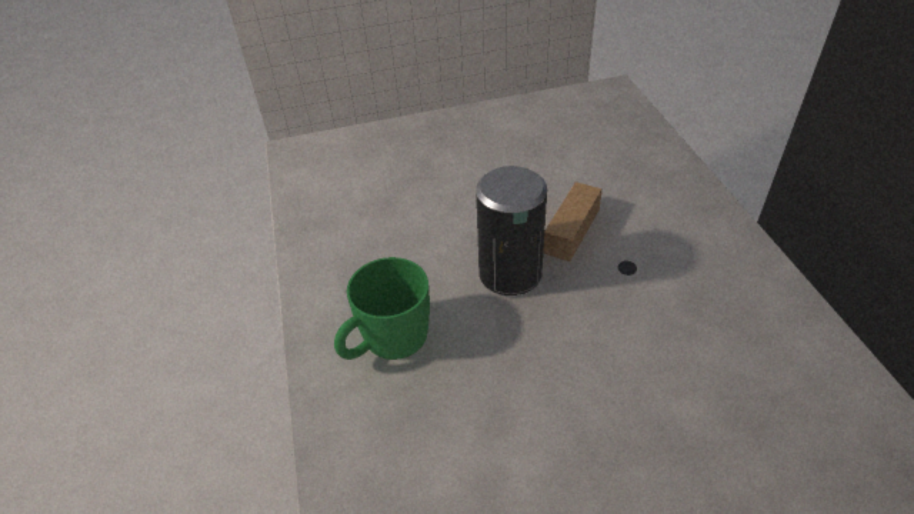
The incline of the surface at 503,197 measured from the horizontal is 1 deg.
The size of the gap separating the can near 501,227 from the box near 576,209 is 1.5 cm.
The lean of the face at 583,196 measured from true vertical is 90 deg.
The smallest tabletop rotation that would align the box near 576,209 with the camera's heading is 31 deg.
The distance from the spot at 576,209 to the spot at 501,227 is 14.4 cm.
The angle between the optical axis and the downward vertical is 45 deg.
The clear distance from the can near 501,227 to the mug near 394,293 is 6.7 cm.
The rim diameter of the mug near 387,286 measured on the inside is 7.0 cm.
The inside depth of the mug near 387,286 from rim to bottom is 6.6 cm.
